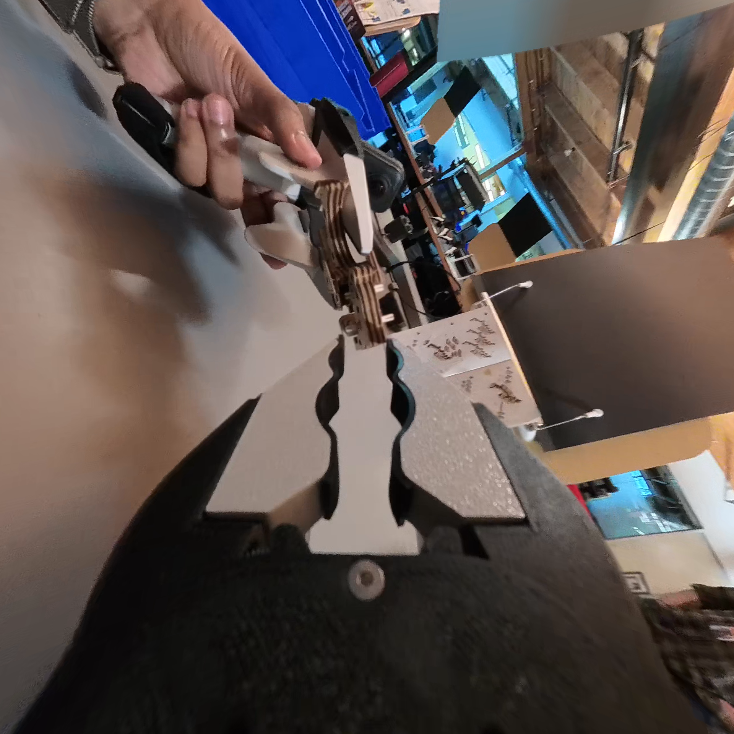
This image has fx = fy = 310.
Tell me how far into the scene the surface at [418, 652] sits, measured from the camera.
~4.2 cm.
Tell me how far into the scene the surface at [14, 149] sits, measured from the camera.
~14.7 cm.
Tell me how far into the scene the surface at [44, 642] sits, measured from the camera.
~10.1 cm.
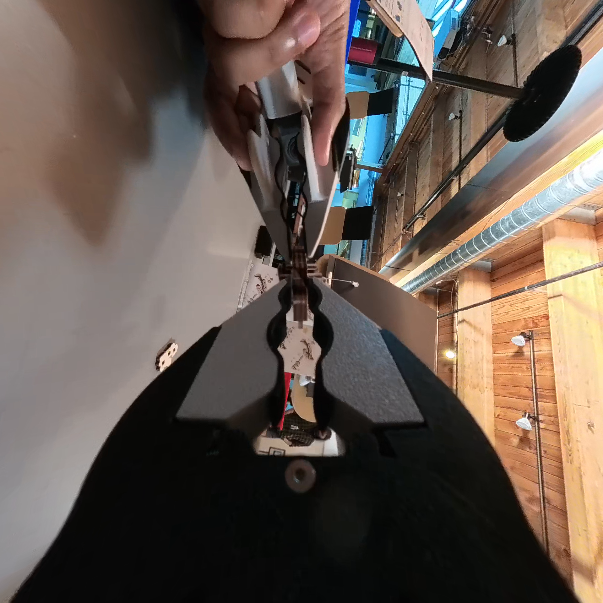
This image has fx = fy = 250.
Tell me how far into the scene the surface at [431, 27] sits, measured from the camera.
~459.6 cm.
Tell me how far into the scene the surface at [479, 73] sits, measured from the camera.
~456.2 cm.
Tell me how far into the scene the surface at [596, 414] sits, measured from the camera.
~192.3 cm.
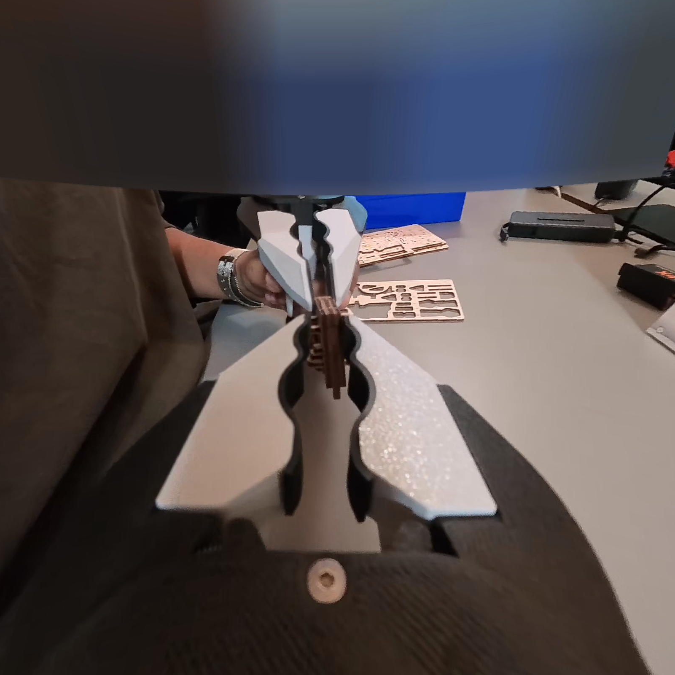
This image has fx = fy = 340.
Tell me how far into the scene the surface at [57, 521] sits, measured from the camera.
~18.3 cm.
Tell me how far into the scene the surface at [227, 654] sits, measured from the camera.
~4.2 cm.
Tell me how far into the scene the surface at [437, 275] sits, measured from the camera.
~44.8 cm.
